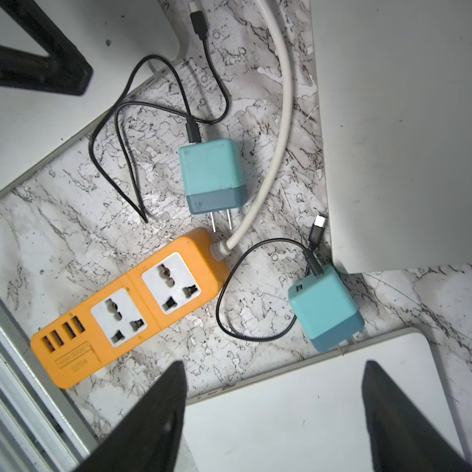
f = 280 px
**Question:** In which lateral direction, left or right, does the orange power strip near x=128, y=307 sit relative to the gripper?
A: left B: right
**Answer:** A: left

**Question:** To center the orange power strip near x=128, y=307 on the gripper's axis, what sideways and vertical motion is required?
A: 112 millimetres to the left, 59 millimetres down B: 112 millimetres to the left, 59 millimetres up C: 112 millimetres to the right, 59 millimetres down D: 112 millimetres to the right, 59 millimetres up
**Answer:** A: 112 millimetres to the left, 59 millimetres down

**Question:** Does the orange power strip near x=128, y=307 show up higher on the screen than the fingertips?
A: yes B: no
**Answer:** A: yes

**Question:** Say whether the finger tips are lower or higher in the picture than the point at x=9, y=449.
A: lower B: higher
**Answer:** B: higher

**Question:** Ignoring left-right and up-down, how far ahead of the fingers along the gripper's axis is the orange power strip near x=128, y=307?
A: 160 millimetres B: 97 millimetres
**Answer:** B: 97 millimetres

